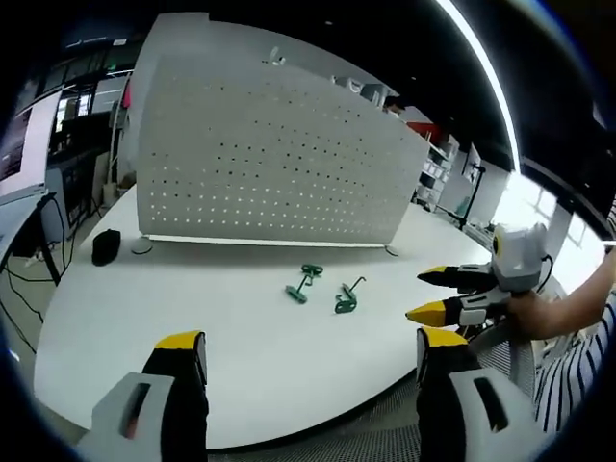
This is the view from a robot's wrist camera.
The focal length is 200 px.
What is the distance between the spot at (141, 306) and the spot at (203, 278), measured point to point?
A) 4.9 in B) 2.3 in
A
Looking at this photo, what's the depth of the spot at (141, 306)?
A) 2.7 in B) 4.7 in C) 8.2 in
C
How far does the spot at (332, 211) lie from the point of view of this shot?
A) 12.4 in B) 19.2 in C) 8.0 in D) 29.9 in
B
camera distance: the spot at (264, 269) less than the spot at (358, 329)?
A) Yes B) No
B
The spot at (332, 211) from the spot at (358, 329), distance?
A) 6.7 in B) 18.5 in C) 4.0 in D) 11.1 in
D
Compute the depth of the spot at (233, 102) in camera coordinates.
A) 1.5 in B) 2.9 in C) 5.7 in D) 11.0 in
D
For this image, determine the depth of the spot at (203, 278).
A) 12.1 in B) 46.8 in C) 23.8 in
A
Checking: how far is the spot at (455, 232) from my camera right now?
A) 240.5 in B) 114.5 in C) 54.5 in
C
